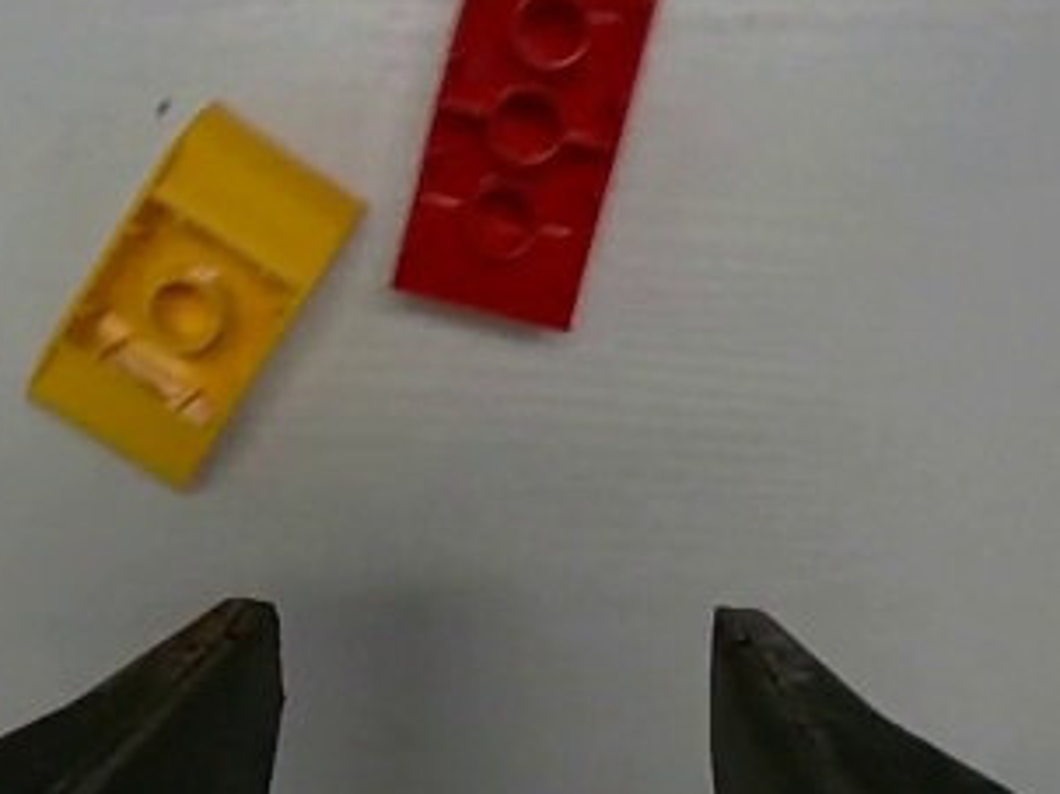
### Not the length, the width: how wide is the yellow lego seen at (232,229)? Reply in plain English.
1.2 inches, roughly.

### Compute the real length of the yellow lego seen at (232,229). Reply in plain English.
About 2.3 inches.

### Depth of the red lego seen at (557,1) from the viewer? Reply in plain English.
About 8.7 inches.

### distance from the red lego seen at (557,1) to the yellow lego seen at (232,229)? Reply in plain English.
It comes to 2.5 inches.

### For this image, determine the depth of the yellow lego seen at (232,229). Reply in plain English.
It's 8.9 inches away.

